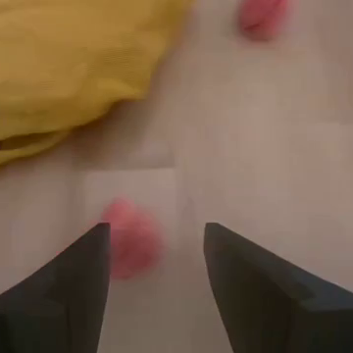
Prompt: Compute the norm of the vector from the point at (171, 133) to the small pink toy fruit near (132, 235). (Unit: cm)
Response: 5.4 centimetres.

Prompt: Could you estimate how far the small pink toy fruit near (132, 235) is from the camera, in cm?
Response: 12.3 centimetres.

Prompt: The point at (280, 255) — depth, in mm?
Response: 138 millimetres.

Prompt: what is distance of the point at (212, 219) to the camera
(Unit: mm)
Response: 140 millimetres.

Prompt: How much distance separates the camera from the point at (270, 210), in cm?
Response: 14.3 centimetres.

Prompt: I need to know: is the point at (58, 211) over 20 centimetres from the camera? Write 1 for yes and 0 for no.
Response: 0

